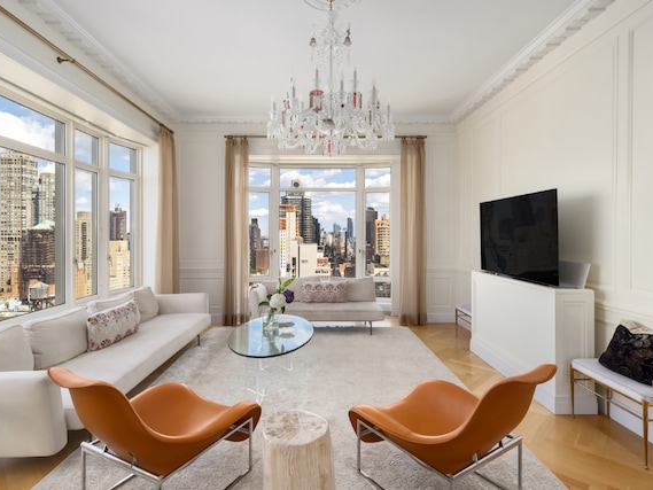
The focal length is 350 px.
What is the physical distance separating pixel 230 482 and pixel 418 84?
430 centimetres

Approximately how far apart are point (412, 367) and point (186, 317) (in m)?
2.52

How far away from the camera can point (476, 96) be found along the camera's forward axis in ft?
14.7

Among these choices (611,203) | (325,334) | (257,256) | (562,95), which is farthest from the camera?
(257,256)

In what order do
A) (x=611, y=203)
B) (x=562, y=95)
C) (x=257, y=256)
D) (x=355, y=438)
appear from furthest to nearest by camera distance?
(x=257, y=256) > (x=562, y=95) > (x=611, y=203) > (x=355, y=438)

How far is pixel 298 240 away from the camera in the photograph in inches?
234

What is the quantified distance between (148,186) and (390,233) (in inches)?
149

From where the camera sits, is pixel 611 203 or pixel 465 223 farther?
pixel 465 223

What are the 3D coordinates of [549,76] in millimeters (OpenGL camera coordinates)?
(2122, 1611, -3384)

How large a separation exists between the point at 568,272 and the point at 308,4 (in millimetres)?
3015

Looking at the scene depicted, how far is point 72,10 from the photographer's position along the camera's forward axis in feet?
8.88

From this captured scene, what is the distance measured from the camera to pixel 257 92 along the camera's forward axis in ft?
14.3

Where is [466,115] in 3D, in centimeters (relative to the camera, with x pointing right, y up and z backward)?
(200, 186, -505)

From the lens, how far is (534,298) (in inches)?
116

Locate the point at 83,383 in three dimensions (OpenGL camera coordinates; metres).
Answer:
(-1.01, -0.58, -1.41)

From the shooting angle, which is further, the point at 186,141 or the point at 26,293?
the point at 186,141

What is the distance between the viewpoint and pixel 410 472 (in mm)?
1955

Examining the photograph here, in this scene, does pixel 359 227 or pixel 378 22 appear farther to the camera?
pixel 359 227

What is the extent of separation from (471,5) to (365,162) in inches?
126

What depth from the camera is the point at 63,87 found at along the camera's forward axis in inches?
115

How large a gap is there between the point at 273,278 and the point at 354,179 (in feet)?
7.12

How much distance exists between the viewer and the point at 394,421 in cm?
177

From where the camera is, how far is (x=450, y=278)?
550 centimetres
